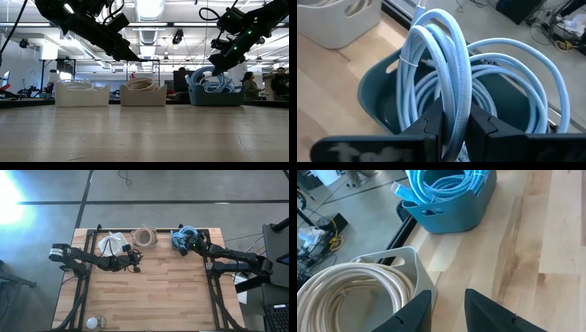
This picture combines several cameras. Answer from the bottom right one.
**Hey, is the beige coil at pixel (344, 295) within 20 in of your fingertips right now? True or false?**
true

